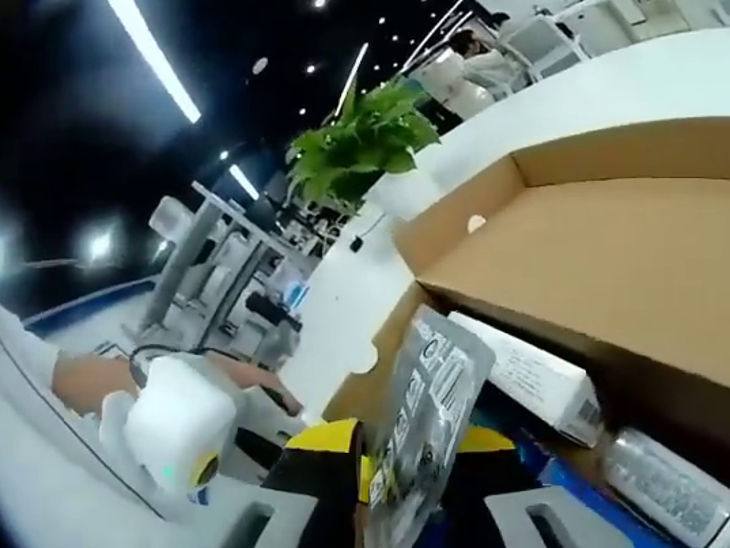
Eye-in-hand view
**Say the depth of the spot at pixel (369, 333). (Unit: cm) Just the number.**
47.9

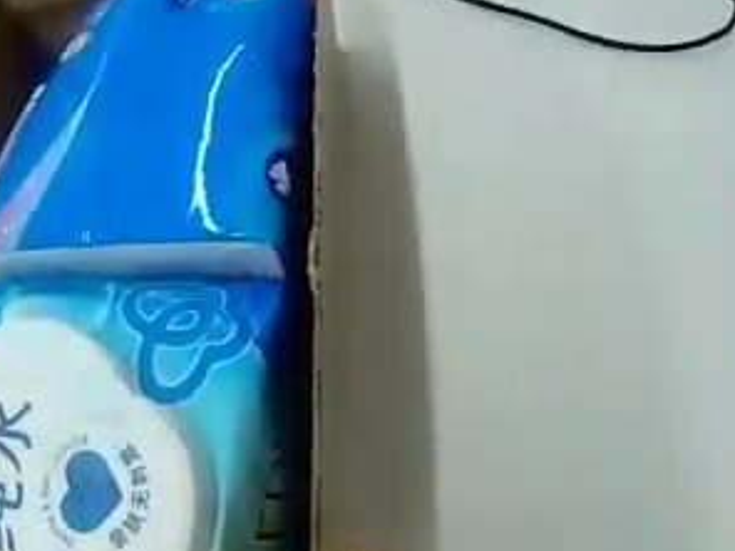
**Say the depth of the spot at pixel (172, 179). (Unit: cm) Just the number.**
12.1

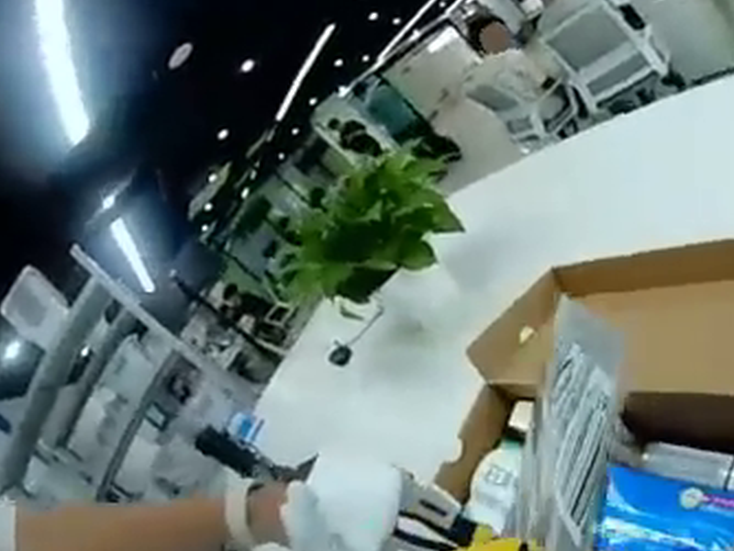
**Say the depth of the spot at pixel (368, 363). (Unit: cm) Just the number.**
104.5

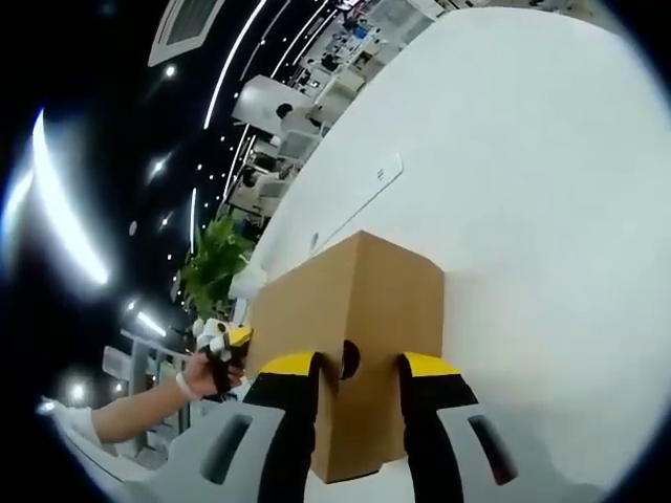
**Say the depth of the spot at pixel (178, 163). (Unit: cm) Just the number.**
329.6

